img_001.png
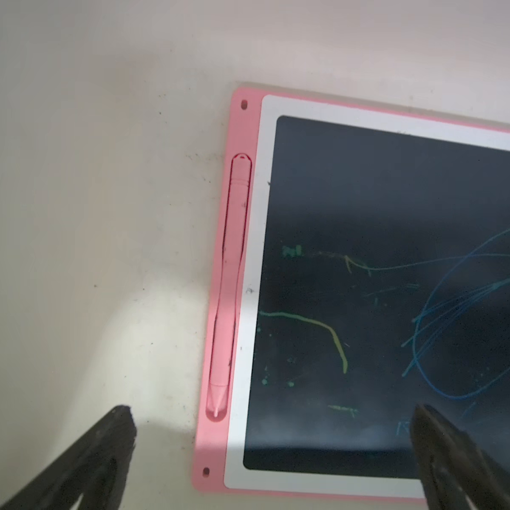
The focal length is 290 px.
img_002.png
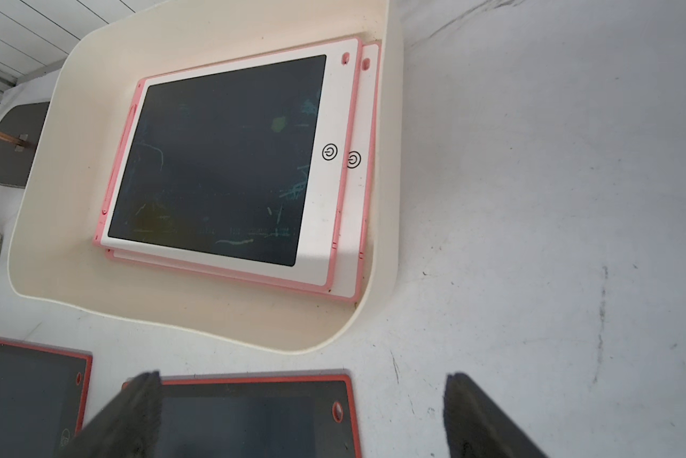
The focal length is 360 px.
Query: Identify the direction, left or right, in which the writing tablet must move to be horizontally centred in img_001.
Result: left
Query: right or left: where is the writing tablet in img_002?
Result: left
